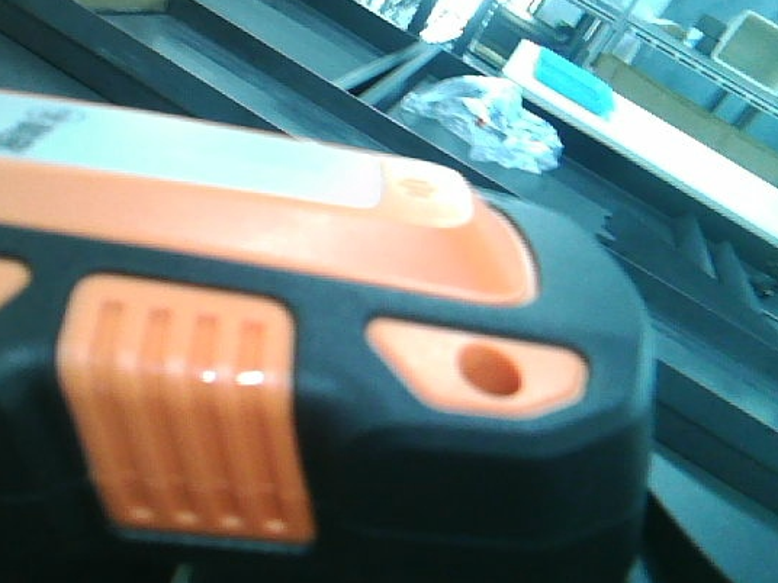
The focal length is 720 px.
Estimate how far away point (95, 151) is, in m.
0.08
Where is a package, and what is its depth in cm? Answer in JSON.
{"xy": [479, 108], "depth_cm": 141.8}
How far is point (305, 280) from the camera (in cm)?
6.6
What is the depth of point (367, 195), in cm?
8.3
